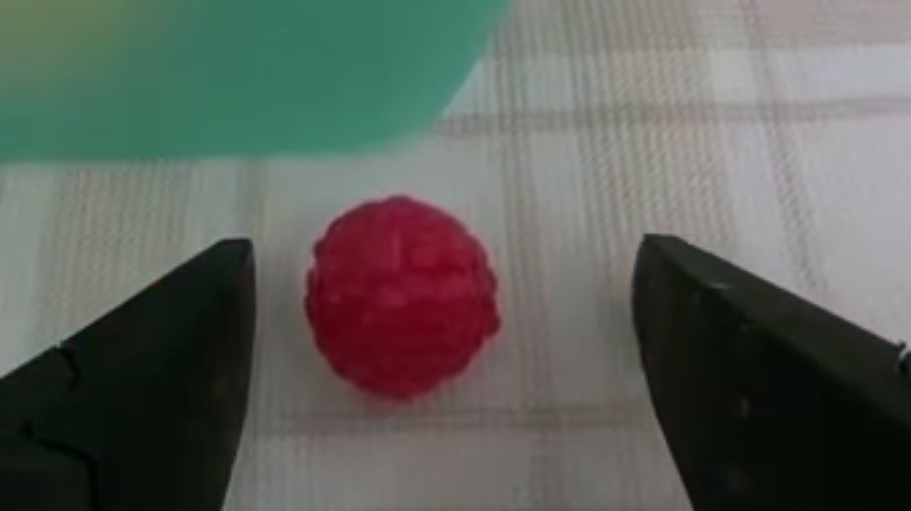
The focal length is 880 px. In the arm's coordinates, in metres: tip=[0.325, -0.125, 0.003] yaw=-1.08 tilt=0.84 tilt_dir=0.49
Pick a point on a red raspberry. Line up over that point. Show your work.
Red raspberry: at (401, 297)
Spot straight below the gripper: (429, 288)
Error right in the picture ≈ -0.005 m
Error up in the picture ≈ -0.004 m
Picture right, in the arm's axes = (cos(yaw), sin(yaw)) = (cos(-1.08), sin(-1.08)) = (0.471, -0.882)
Picture up, in the arm's axes = (-sin(yaw), cos(yaw)) = (0.882, 0.471)
Move = error right × picture right + error up × picture up = -0.005 × (0.471, -0.882) + (-0.004) × (0.882, 0.471) = (-0.006, 0.003) m
Goal = tip + move = (0.325, -0.125) + (-0.006, 0.003) = (0.319, -0.122) m
Length of the move = √((-0.006)² + 0.003²) = 0.007 m
Lined up before the move (within 0.02 m)? 0.007 < 0.02, so yes
